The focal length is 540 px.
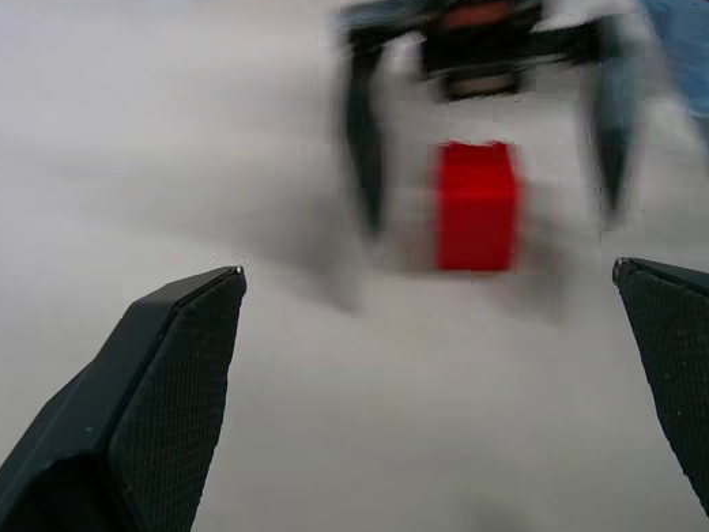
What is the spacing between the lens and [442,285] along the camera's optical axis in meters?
0.203

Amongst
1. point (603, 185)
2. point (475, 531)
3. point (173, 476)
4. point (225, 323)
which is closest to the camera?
point (173, 476)

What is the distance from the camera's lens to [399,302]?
199 mm

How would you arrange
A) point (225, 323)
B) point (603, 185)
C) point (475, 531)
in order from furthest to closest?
1. point (603, 185)
2. point (475, 531)
3. point (225, 323)

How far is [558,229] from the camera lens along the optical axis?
21.6cm

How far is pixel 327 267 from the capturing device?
0.214 m

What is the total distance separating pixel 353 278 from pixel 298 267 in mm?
23

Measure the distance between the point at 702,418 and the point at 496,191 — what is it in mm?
119

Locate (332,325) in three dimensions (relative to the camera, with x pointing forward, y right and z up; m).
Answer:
(0.193, -0.008, -0.021)

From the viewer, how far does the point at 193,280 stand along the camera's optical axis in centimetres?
9.1

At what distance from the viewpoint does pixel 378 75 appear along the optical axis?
0.203 metres

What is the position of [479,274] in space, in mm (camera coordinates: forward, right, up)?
(205, 48, -3)

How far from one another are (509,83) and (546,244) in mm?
66

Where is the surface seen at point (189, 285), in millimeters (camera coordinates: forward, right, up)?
(89, -27, -3)

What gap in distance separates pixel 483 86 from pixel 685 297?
0.151 meters

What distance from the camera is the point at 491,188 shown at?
7.20 inches

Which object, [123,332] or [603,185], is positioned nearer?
[123,332]

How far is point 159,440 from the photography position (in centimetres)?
6.7

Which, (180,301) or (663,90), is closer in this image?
(180,301)

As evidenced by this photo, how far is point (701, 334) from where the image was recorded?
7.4 centimetres

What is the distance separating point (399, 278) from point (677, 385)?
0.132m

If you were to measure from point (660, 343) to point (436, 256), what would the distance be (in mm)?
131

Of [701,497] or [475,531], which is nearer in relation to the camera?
[701,497]
